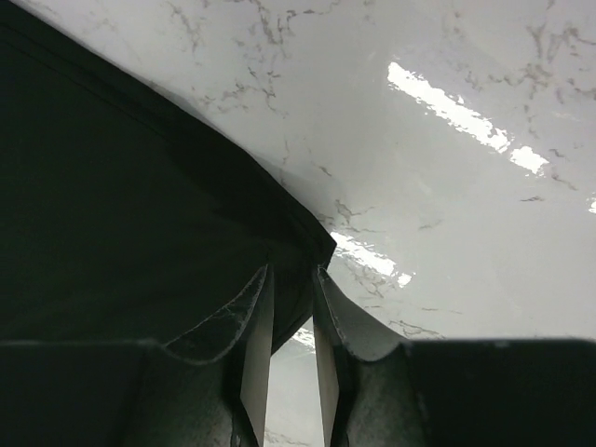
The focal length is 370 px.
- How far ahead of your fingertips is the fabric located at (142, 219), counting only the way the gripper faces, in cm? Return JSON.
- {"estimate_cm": 4.3}
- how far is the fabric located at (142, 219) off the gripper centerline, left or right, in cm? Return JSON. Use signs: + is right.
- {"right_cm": -7.7}
